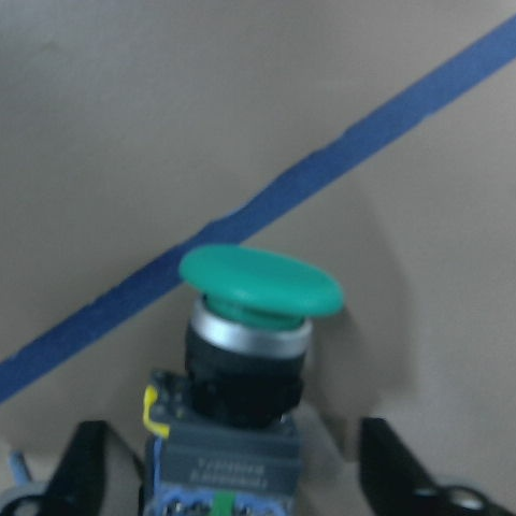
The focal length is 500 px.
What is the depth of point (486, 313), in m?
0.147
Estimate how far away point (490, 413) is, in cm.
15.3
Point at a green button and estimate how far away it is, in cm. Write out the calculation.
Pixel: (254, 287)
Endpoints: (180, 269), (339, 308)
Size in the image = √((339 - 180)² + (308 - 269)²) = 164 px
Real size ≈ 3.7 cm
Distance = focal length × real size / size in the image = 500 × 3.7 / 164 = 11.3 cm
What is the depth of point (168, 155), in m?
0.132
